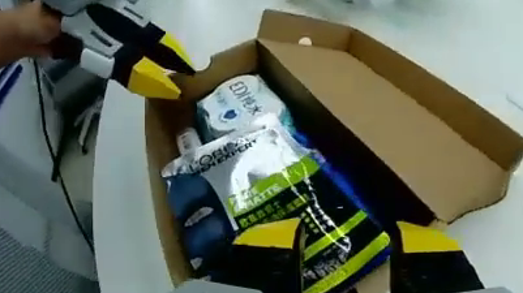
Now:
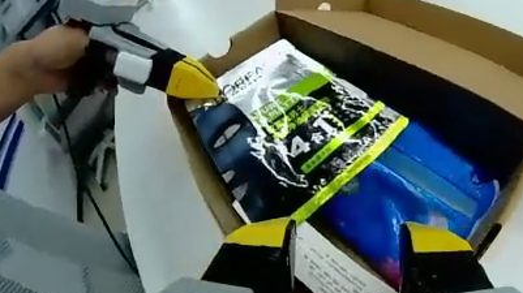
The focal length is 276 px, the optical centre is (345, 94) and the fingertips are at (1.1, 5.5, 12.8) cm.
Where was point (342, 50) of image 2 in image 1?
[302, 92]
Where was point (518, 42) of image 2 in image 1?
[476, 112]
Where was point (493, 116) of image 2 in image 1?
[399, 187]
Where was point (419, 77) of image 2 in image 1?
[353, 136]
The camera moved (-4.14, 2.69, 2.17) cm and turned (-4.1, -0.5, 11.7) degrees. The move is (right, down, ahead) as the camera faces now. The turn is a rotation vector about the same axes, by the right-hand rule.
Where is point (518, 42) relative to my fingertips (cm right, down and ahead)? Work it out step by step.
Same point in image 1: (476, 112)
Lens distortion: too large to triangulate
Depth ≈ 24.8 cm
Right of the camera ≈ 18.3 cm
Down from the camera ≈ -5.5 cm
Offset = (right, down, depth) − fingertips = (18.3, -5.5, 24.8) − (1.1, 5.5, 12.8) = (17.2, -11.0, 12.0) cm
If I closed now, would that point be between the fingertips? no
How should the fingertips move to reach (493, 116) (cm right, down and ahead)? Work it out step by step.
Same point in image 1: (399, 187)
Lens distortion: too large to triangulate
Depth ≈ 14.8 cm
Right of the camera ≈ 8.8 cm
Down from the camera ≈ 1.3 cm
Offset = (right, down, depth) − fingertips = (8.8, 1.3, 14.8) − (1.1, 5.5, 12.8) = (7.7, -4.2, 2.0) cm
If I closed now, would that point be between the fingertips? no
